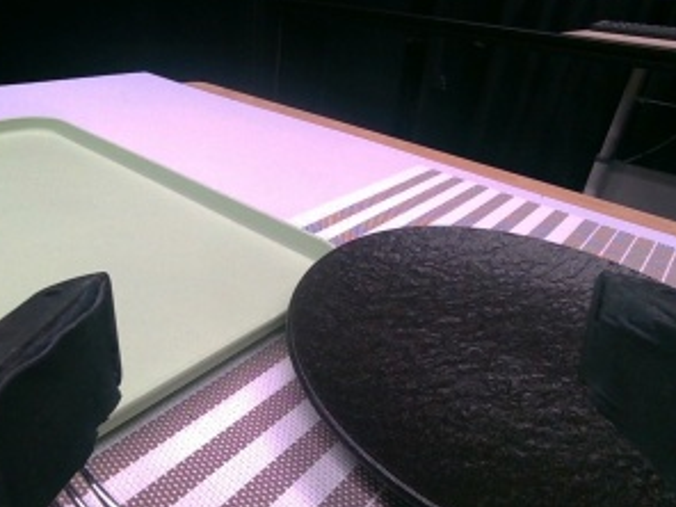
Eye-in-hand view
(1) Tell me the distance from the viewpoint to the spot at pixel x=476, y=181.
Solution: 45.8cm
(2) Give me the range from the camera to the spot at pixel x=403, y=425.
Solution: 17.7cm
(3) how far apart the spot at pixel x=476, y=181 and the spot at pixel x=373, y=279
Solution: 23.9cm
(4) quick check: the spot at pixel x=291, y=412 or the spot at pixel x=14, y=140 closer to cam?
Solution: the spot at pixel x=291, y=412
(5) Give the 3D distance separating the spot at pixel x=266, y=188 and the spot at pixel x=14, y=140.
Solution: 23.5cm
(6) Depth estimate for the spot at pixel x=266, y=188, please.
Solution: 39.4cm
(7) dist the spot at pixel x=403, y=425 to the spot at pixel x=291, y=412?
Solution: 4.5cm
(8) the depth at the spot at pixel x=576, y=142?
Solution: 171.0cm
